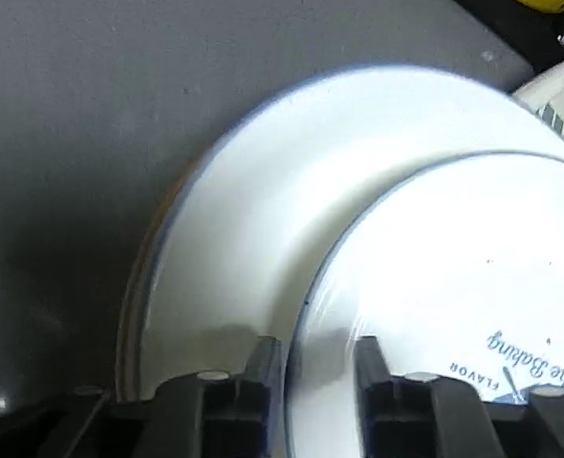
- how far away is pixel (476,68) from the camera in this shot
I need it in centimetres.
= 26.5
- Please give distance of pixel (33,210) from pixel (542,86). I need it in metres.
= 0.212
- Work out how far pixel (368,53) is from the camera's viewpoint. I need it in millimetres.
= 243
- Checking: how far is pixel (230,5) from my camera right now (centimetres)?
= 22.4
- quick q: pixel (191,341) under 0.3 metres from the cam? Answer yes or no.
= Yes
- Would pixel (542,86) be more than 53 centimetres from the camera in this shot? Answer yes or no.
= No
